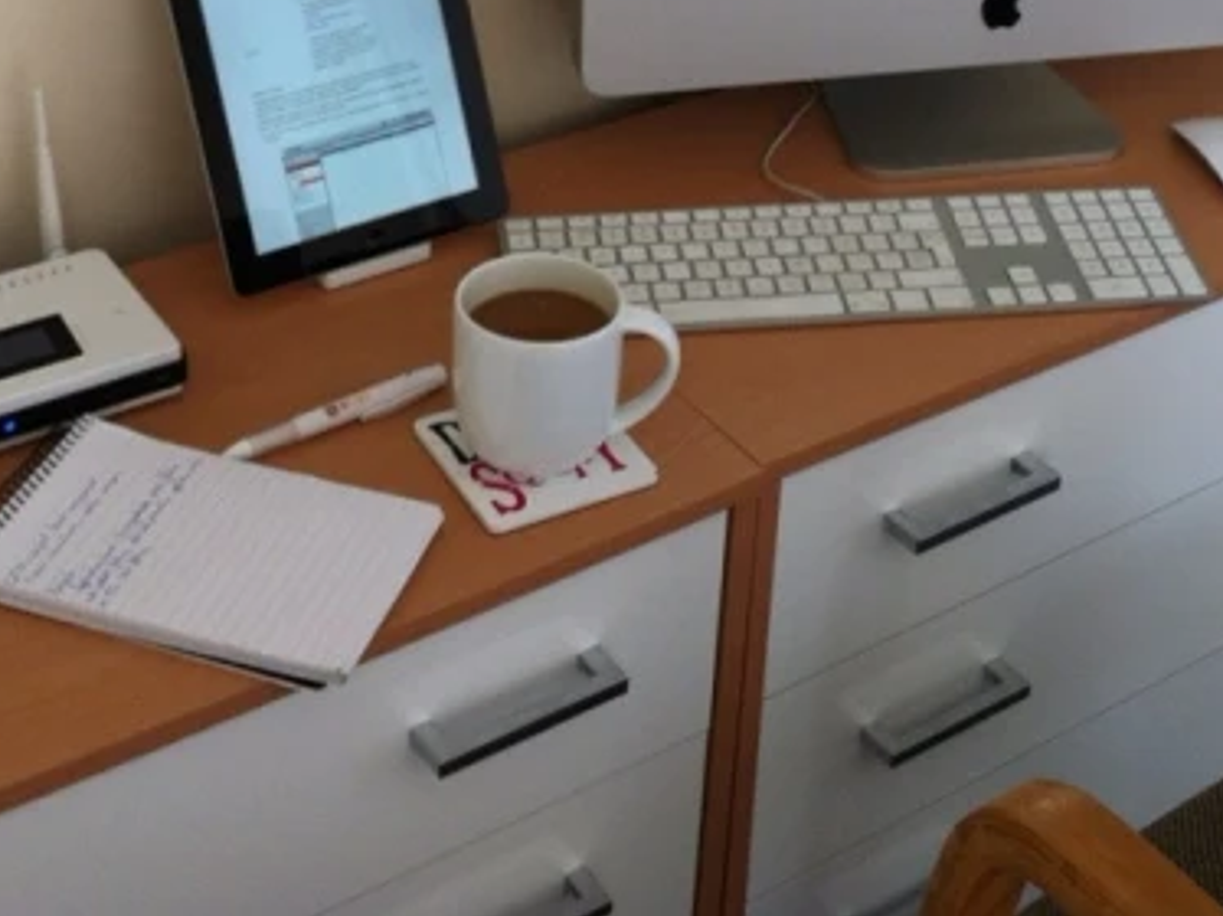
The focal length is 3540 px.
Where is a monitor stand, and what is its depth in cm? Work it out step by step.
Pixel: (969, 122)
Opposite edges: (832, 119), (1113, 125)
Span in pixels = √((1113 - 832)² + (125 - 119)²) = 281 px
True span ≈ 17.3 cm
Depth = focal length × true span / span in pixels = 3540 × 17.3 / 281 = 217.9 cm
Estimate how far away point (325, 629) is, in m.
1.73
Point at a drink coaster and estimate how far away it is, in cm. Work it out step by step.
Pixel: (521, 489)
Opposite edges: (436, 466), (649, 485)
Span in pixels = √((649 - 436)² + (485 - 466)²) = 214 px
True span ≈ 11.1 cm
Depth = focal length × true span / span in pixels = 3540 × 11.1 / 214 = 183.6 cm
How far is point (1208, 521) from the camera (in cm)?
216.4
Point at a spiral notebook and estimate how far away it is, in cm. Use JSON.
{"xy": [197, 554], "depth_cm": 176.3}
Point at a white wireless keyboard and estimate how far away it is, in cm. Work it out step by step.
Pixel: (878, 256)
Opposite edges: (505, 250), (1185, 256)
Span in pixels = √((1185 - 505)² + (256 - 250)²) = 680 px
True span ≈ 39.0 cm
Depth = focal length × true span / span in pixels = 3540 × 39.0 / 680 = 203.0 cm
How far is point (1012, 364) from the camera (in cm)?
196.1
